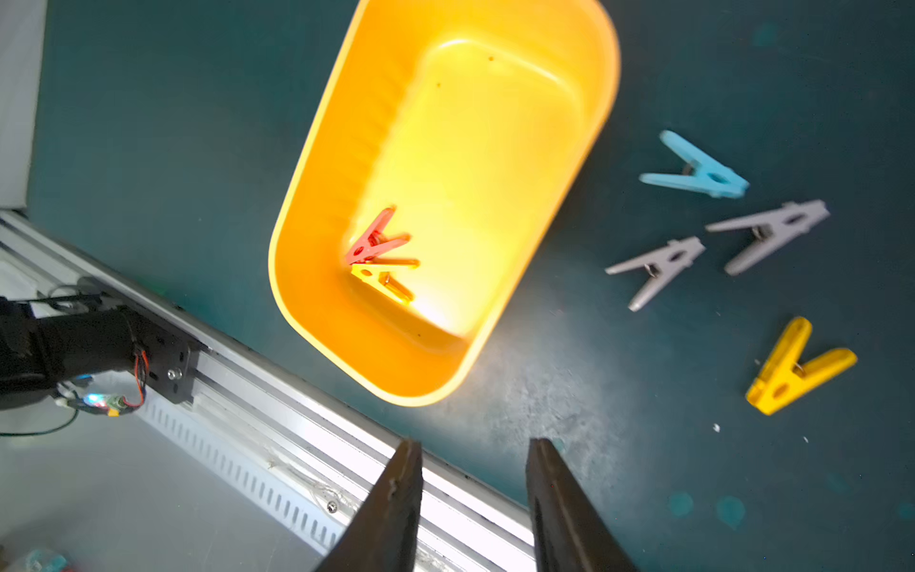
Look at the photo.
If this photo were printed mirror-reversed across a two-page spread, which page would the light blue clothespin located at (697,174) be on, left or right? -> left
Coming at the light blue clothespin located at (697,174) from the same side as the red clothespin located at (374,243): is that the left or right in the camera image? -> left
Scanning this photo from top to bottom, which of the light blue clothespin located at (697,174) or the yellow clothespin located at (384,282) do you reach last? -> the yellow clothespin
